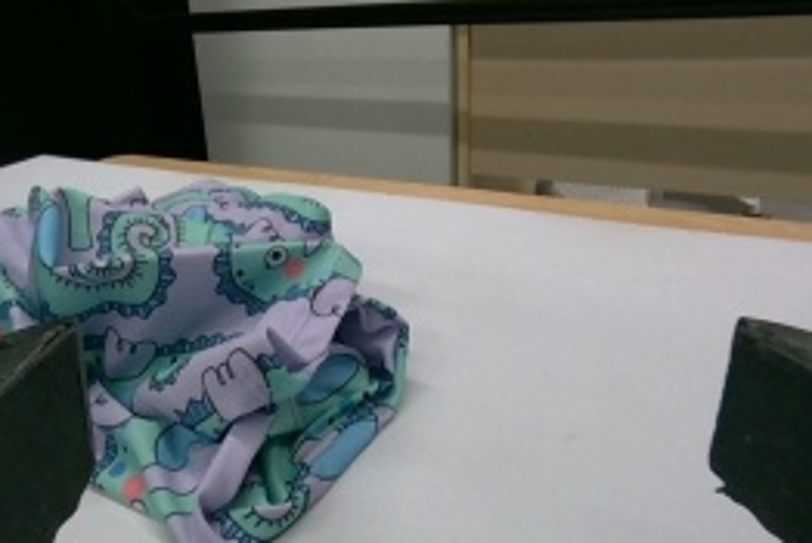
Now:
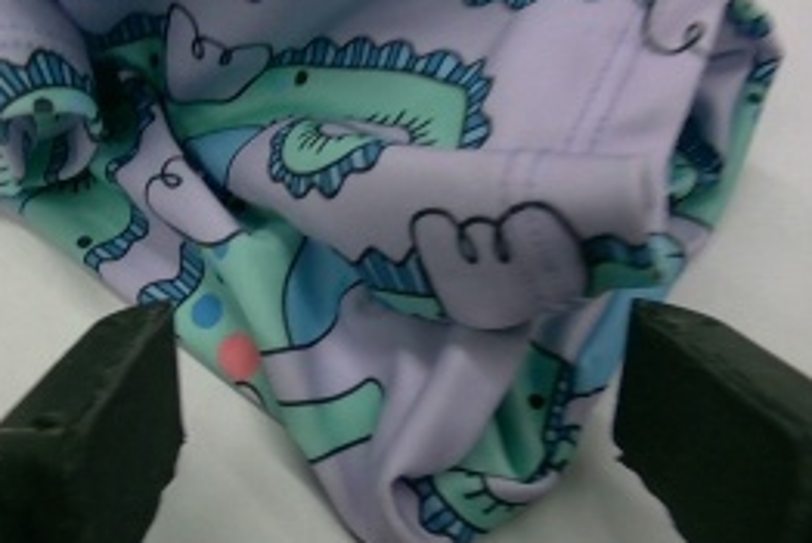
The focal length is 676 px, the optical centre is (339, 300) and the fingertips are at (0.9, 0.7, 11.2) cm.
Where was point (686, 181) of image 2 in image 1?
[374, 385]
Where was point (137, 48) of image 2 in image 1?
[89, 353]
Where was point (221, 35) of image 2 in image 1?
[130, 337]
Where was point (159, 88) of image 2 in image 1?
[100, 374]
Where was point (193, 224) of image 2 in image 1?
[110, 418]
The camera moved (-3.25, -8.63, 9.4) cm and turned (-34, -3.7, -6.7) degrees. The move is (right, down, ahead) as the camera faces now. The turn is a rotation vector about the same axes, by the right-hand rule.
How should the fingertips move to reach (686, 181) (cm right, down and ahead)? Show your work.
In image 1: (374, 385)
Lens distortion: small
With the camera's turn undone = (374, 385) rotated by (34, 3.7, 6.7) degrees = (440, -35)
Disparity in x = 440 − 686 = -246 px
Pixels from centre = 440 − 339 = 101 px
Depth = (focal length × move right − pixels from centre × move ahead) ÷ disparity = (676 × (-3.25) − 101 × 9.4) ÷ (-246) = (-2197 − 949.4) ÷ (-246) = -3146.4 ÷ (-246) = 12.8 cm
Right of the camera = (x − centre x) × depth ÷ focal length = (686 − 339) × 12.8 ÷ 676 = 6.6 cm
Down from the camera = (y − centre y) × depth ÷ focal length = (181 − 300) × 12.8 ÷ 676 = -2.3 cm
From the fingertips = (right, down, depth) − fingertips = (6.6, -2.3, 12.8) − (0.9, 0.7, 11.2) = (5.7, -3.0, 1.6) cm
Would closing now pinch that exact spot? no
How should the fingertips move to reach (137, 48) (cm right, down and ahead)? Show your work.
In image 1: (89, 353)
Lens distortion: small
With the camera's turn undone = (89, 353) rotated by (34, 3.7, 6.7) degrees = (125, -112)
Disparity in y = -112 − 48 = -160 px
Pixels from centre = -112 − 300 = -412 px
Depth = (focal length × move down − pixels from centre × move ahead) ÷ disparity = (676 × (-8.63) − (-412) × 9.4) ÷ (-160) = (-5833.88 − (-3872.8)) ÷ (-160) = -1961.08 ÷ (-160) = 12.3 cm
Right of the camera = (x − centre x) × depth ÷ focal length = (137 − 339) × 12.3 ÷ 676 = -3.7 cm
Down from the camera = (y − centre y) × depth ÷ focal length = (48 − 300) × 12.3 ÷ 676 = -4.6 cm
From the fingertips = (right, down, depth) − fingertips = (-3.7, -4.6, 12.3) − (0.9, 0.7, 11.2) = (-4.6, -5.3, 1.1) cm
Would closing now pinch that exact spot? no
